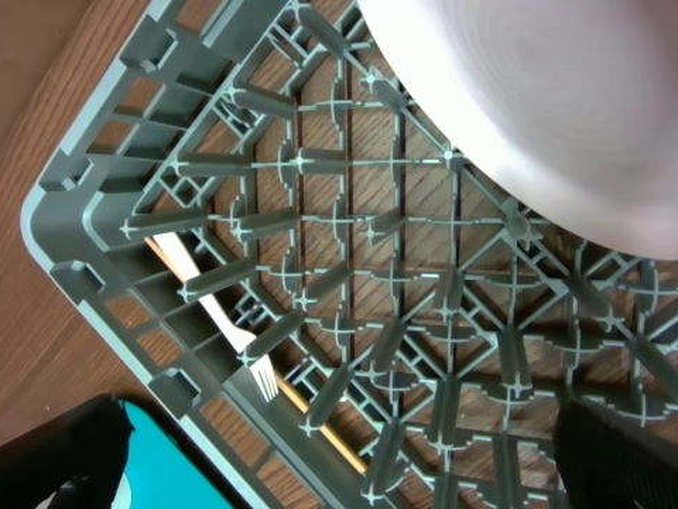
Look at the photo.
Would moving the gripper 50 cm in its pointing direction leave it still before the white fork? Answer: No
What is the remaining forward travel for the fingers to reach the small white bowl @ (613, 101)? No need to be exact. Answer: About 11 cm
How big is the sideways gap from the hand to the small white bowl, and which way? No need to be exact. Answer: Right 11 cm
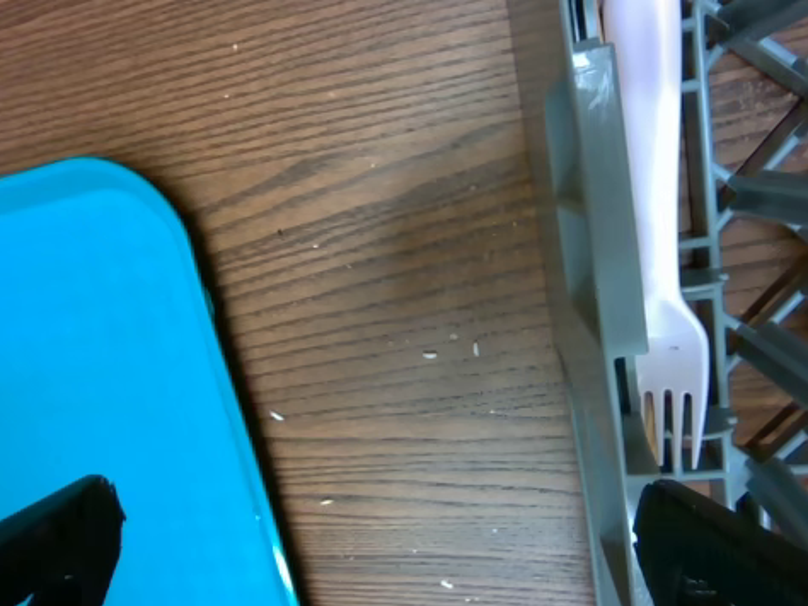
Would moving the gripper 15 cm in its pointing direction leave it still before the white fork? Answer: No
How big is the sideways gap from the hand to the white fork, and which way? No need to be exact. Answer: Right 8 cm
